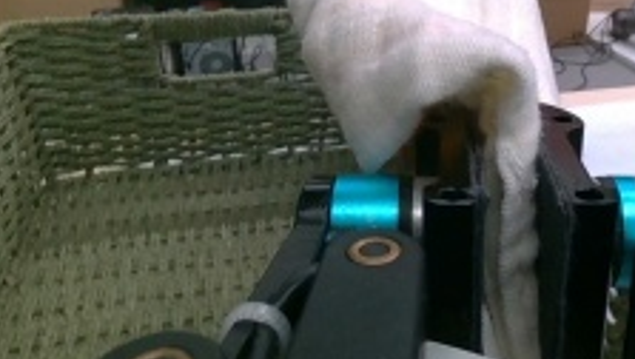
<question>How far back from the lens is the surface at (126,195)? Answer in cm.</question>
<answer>About 45.5 centimeters.</answer>
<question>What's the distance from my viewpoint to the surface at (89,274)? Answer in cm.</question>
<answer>About 38.7 centimeters.</answer>
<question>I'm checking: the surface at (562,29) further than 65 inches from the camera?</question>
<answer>Yes.</answer>
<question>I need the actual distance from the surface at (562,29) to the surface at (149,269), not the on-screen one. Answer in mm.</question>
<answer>About 2544 millimeters.</answer>
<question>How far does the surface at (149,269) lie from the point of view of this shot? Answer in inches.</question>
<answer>About 15.3 inches.</answer>
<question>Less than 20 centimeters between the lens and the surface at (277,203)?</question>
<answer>No.</answer>
